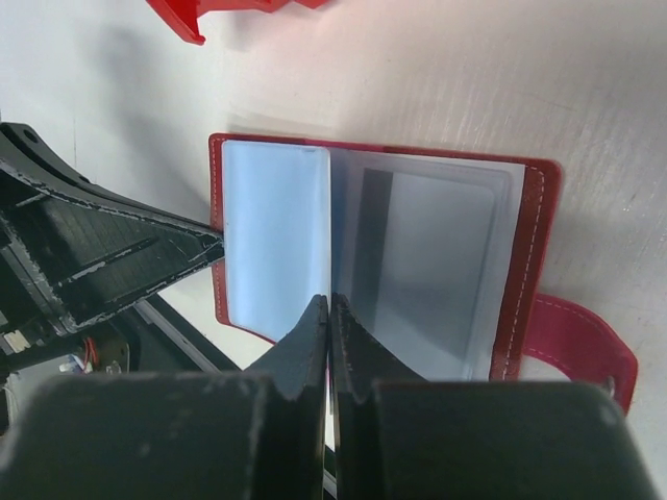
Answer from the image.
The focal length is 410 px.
<question>From where this photo was taken, how far away is the open holder @ (534, 240)?</question>
<answer>Estimated at 127 millimeters.</answer>
<question>please estimate depth for the spot at pixel (616, 420)</question>
<answer>It's about 34 millimeters away.</answer>
<question>Measure the open holder @ (534, 240) to the spot at pixel (429, 304), straight line.</question>
<answer>It's about 43 millimeters.</answer>
<question>Depth of the spot at pixel (649, 107) from the viewer?</question>
<answer>Estimated at 113 millimeters.</answer>
<question>Does the gap between the lens and the spot at pixel (429, 304) exceed 400 millimeters?</question>
<answer>no</answer>
